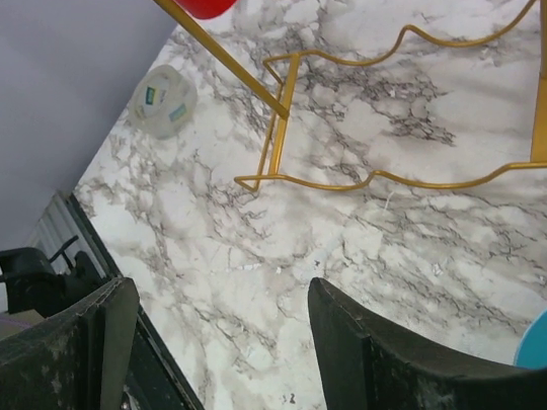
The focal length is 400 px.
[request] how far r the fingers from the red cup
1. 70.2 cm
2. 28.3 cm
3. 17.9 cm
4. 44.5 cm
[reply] 2. 28.3 cm
